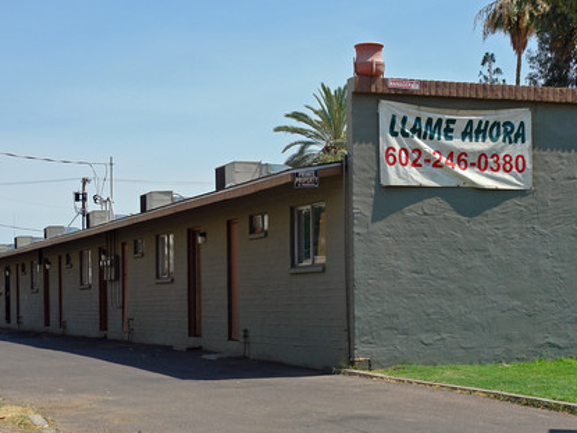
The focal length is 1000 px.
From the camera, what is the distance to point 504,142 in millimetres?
16401

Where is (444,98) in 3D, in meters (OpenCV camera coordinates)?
(2.53, -1.92, 16.14)

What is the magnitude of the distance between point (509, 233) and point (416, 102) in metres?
2.69

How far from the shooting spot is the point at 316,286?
54.5 ft

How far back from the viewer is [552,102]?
55.2 ft

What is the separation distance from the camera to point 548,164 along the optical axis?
1676cm

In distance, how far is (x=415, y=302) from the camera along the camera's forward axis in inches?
621

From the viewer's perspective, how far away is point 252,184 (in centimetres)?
1692

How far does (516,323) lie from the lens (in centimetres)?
1632

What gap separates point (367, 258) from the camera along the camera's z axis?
15512 millimetres

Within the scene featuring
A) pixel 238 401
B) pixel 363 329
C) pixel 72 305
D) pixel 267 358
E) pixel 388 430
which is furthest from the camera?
pixel 72 305

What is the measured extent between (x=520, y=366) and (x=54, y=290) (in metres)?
23.6

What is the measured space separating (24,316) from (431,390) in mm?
29592

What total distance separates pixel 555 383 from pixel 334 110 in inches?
1199

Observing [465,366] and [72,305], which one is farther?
[72,305]

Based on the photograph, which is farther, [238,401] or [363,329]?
[363,329]

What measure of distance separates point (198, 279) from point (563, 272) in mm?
8943

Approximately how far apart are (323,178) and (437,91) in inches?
91.7

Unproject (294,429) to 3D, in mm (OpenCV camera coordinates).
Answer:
(57, 2152, 10054)

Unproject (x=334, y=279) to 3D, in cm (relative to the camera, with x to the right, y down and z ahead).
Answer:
(74, 101, 1602)

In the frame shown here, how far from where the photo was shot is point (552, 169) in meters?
16.8

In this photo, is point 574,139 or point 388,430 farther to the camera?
point 574,139

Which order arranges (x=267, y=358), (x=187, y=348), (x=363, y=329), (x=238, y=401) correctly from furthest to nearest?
(x=187, y=348)
(x=267, y=358)
(x=363, y=329)
(x=238, y=401)
